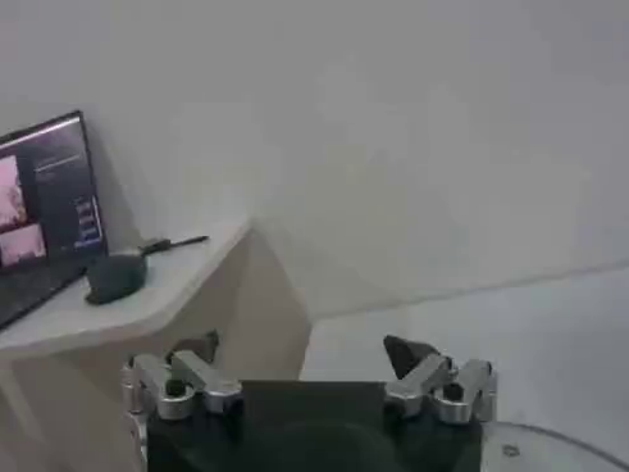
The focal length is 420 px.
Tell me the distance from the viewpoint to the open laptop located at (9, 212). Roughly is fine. About 68 cm.
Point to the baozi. Baozi not found.
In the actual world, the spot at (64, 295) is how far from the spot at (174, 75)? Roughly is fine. About 36 cm.
